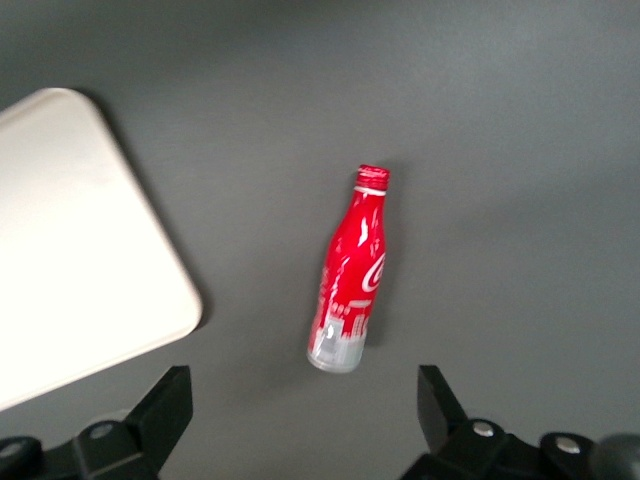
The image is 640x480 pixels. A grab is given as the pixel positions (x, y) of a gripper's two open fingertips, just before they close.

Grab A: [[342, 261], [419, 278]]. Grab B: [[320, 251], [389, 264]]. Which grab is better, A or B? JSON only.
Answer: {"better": "B", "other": "finger_hits_object"}

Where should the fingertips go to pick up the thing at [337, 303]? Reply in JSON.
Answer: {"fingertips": [[313, 259], [390, 275]]}

